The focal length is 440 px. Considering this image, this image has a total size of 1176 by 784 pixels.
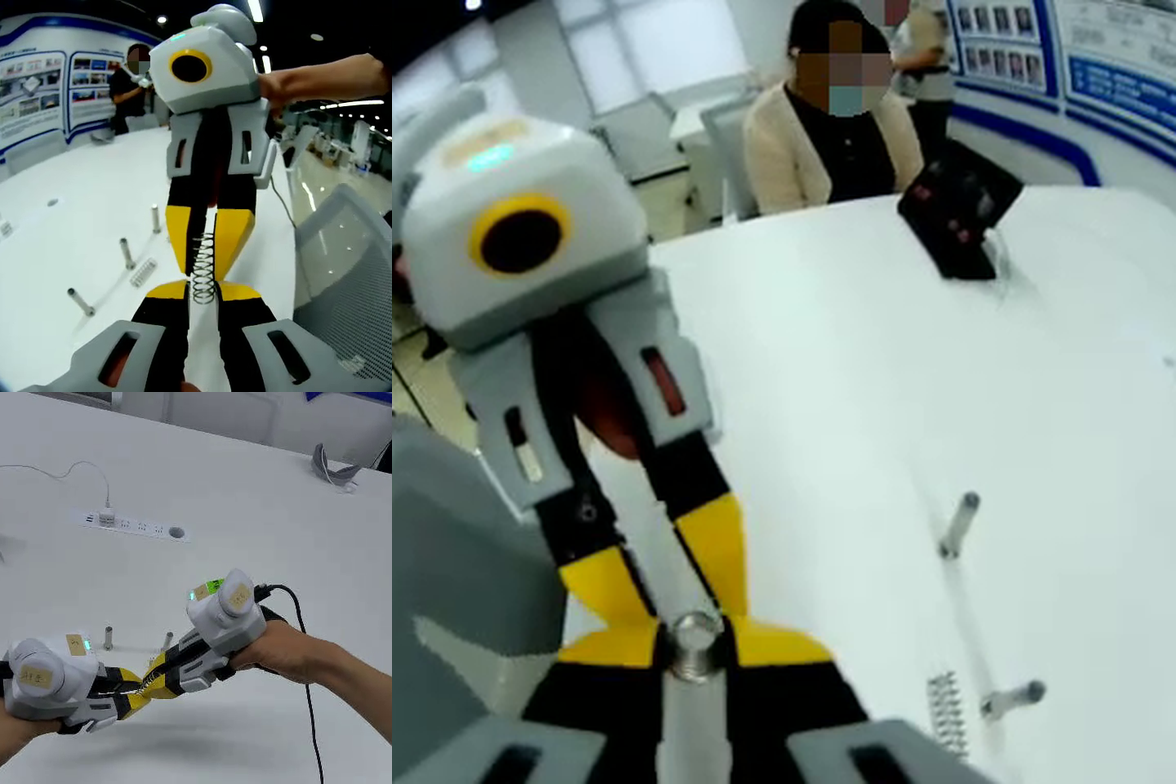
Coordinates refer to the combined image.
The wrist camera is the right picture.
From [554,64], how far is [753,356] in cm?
449.6

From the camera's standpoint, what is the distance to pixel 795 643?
0.279 feet

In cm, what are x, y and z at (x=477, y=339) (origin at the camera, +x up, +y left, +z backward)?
(1.9, 9.7, -11.3)

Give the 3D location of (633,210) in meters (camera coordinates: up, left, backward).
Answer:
(0.053, 0.041, -0.110)

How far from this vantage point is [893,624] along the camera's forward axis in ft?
0.708

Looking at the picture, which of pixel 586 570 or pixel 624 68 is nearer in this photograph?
pixel 586 570

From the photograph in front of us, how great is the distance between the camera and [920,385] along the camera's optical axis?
349 mm

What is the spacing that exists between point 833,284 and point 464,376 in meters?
0.414

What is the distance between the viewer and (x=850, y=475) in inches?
11.63

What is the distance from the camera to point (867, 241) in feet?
1.791

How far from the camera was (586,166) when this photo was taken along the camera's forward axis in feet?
0.284

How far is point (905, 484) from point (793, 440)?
92 mm

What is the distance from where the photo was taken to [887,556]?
248 mm

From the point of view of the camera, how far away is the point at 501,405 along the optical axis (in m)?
0.117

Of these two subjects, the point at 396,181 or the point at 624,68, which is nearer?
the point at 396,181

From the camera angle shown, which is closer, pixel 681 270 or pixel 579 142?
pixel 579 142

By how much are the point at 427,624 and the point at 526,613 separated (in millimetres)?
84
